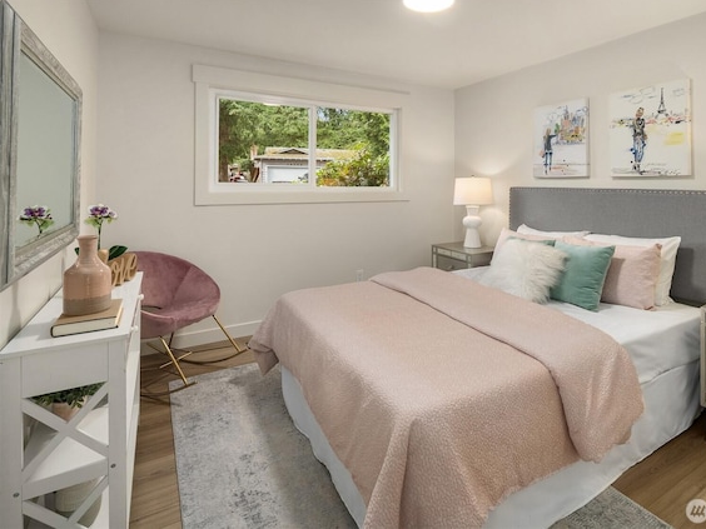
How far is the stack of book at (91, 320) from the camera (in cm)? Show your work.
Edge pixels: (50, 333), (122, 311)
Actual size ≈ 24.6 cm
Size in the image = √((122 - 50)² + (333 - 311)²) = 75 px
Focal length ≈ 420 px
Depth = focal length · actual size / size in the image = 420 · 24.6 / 75 = 137.8 cm
